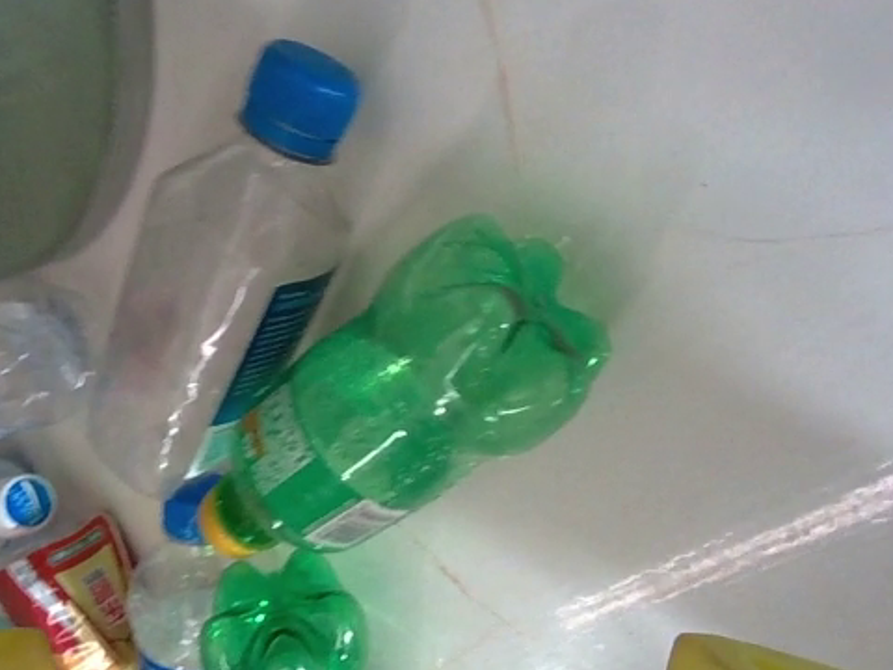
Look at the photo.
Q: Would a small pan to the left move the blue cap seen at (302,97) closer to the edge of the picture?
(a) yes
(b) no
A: (b) no
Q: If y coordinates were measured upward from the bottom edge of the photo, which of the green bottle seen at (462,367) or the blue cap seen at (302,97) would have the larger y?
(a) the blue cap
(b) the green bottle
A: (a) the blue cap
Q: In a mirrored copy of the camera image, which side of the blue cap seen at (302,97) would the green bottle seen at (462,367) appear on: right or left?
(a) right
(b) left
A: (b) left
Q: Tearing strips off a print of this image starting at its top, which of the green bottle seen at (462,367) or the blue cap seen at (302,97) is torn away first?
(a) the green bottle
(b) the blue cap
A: (b) the blue cap
